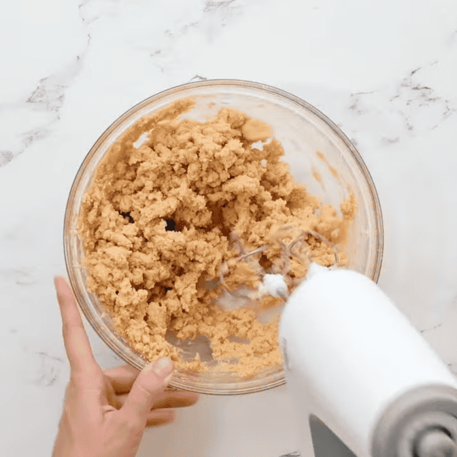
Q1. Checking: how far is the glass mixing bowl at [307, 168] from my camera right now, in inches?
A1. About 27.3 in

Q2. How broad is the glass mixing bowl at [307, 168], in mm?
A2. About 238 mm

